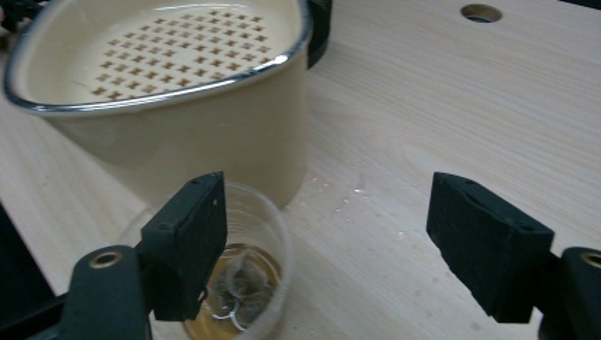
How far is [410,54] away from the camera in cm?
34.5

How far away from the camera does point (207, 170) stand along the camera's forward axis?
0.160 metres

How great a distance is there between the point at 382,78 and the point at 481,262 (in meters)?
0.277

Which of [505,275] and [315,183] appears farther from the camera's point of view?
[315,183]

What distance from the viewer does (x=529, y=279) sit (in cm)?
6.7

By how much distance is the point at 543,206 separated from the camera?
22.4 centimetres

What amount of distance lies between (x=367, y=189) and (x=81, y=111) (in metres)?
0.188

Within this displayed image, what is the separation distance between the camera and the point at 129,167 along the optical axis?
0.507 feet

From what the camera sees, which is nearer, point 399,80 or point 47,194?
point 47,194

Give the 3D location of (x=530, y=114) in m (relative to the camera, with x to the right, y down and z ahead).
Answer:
(0.213, -0.052, 0.280)

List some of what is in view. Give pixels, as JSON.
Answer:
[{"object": "cup", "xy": [262, 234]}]

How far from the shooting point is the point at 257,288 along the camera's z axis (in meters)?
0.158

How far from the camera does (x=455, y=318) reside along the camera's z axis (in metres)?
0.183

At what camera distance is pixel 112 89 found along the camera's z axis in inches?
6.54

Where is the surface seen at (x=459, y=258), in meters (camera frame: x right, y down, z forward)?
(0.043, 0.024, 0.083)

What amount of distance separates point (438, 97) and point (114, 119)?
11.03 inches

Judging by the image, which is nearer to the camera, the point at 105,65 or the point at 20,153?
the point at 105,65

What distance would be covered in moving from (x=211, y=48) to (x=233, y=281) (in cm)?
13.4
